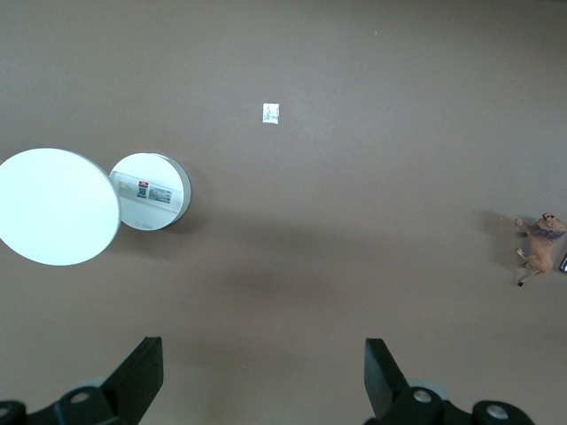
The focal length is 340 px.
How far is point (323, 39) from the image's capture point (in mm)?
508

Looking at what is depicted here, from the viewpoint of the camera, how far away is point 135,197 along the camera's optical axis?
522 millimetres

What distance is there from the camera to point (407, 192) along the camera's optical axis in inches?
21.33

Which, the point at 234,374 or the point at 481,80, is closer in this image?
the point at 481,80

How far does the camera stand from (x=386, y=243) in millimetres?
555

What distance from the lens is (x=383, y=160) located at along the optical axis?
1.754ft

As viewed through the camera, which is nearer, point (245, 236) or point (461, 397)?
point (245, 236)

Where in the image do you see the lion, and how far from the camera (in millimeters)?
[538,249], 510 millimeters

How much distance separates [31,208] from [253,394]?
460 millimetres

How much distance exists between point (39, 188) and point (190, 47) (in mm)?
308

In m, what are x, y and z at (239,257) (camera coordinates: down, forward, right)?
(0.067, 0.561, -0.076)

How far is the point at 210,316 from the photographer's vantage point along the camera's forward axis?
0.58m

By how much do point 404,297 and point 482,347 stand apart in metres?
0.17

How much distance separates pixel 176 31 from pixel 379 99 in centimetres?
32.1

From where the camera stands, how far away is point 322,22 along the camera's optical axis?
1.655ft

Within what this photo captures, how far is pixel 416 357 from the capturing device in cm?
58.3

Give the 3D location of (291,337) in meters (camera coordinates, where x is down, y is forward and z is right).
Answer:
(0.206, 0.581, 0.010)
